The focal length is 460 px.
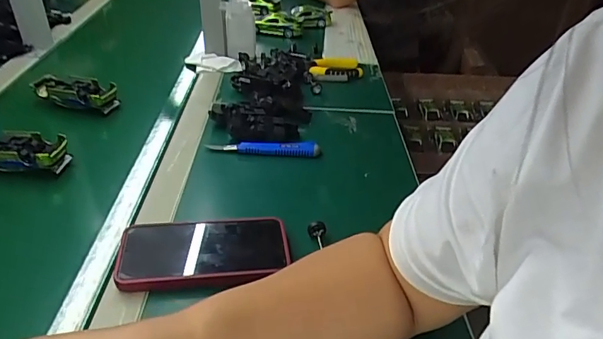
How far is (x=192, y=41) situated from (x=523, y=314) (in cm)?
85.1

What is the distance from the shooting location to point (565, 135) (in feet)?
0.708

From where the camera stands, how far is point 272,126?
653 mm

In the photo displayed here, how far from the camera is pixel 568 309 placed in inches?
9.11

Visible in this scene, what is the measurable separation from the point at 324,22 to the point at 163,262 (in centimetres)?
76.2

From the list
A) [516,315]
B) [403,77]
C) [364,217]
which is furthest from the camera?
[403,77]

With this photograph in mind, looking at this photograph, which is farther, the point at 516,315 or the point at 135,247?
the point at 135,247

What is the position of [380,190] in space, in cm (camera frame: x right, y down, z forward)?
(10.2, 2.7, 59.4)

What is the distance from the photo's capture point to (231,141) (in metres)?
0.636

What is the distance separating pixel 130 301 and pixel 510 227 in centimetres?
34.0

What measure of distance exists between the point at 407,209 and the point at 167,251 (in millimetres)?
241

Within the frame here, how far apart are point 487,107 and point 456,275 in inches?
39.77

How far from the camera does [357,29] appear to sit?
42.67 inches

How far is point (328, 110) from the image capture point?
74.2 cm

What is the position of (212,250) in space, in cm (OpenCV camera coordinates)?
(-8.8, 8.1, 46.1)

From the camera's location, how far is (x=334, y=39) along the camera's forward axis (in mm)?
995

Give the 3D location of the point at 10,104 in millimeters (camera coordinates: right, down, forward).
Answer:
(-428, -95, 679)

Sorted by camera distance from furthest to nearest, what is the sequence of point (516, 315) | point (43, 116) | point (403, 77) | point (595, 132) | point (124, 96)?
point (403, 77), point (124, 96), point (43, 116), point (516, 315), point (595, 132)

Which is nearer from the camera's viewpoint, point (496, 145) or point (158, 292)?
point (496, 145)

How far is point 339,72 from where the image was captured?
0.829m

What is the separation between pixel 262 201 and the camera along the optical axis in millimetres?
582

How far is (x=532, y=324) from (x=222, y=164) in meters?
0.442

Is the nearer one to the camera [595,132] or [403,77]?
[595,132]
